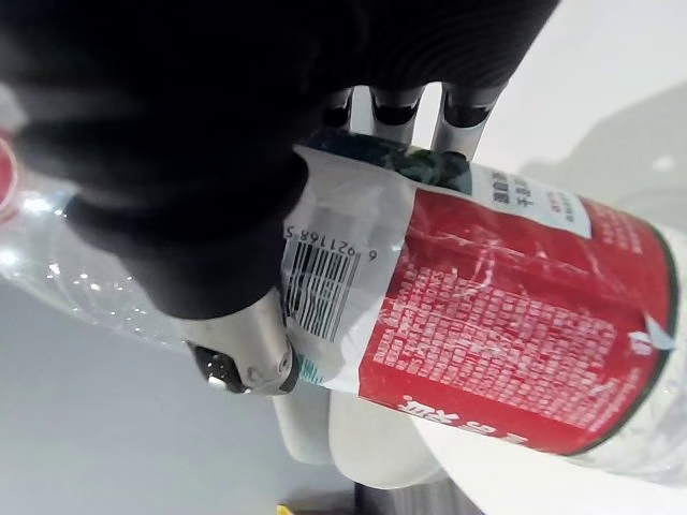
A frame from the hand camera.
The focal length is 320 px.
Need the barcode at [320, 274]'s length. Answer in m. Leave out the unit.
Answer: 0.022
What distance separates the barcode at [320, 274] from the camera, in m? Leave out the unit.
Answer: 0.080
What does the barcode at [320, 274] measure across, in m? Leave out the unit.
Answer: 0.015
